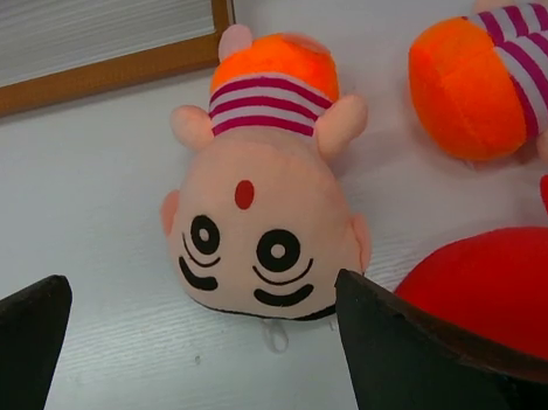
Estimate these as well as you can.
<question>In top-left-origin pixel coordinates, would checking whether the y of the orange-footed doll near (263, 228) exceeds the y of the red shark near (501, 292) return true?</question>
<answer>no</answer>
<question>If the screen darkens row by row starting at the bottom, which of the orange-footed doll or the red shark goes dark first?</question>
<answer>the red shark</answer>
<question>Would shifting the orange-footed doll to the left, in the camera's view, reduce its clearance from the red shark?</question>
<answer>no</answer>
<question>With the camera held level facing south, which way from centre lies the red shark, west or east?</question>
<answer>west</answer>
